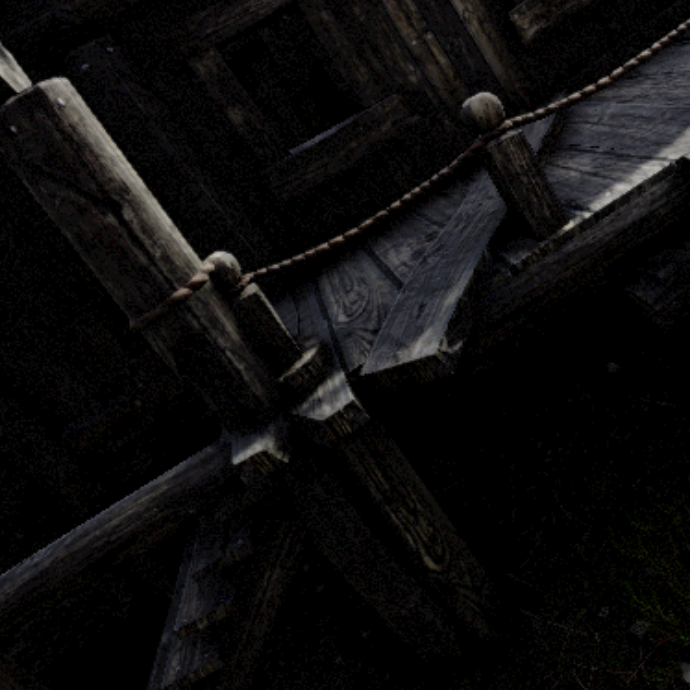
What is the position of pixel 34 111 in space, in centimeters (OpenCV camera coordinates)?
(-129, -98, 278)

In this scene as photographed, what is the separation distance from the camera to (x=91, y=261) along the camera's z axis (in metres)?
3.00

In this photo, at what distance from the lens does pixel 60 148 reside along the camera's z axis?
2812mm

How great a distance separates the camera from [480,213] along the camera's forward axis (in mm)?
3731

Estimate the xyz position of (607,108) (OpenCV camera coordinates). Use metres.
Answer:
(1.95, -1.73, 4.21)

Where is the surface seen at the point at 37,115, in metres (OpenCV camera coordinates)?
(-1.27, -0.97, 2.79)

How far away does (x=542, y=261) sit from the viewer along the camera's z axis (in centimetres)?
306

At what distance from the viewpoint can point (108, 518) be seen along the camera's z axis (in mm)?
3294

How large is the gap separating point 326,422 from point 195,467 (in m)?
0.88

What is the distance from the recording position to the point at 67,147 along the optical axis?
2.81 meters

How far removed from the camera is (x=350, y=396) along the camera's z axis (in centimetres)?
281

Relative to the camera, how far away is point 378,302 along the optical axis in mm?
3693

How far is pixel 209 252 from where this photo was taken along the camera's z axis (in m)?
5.10
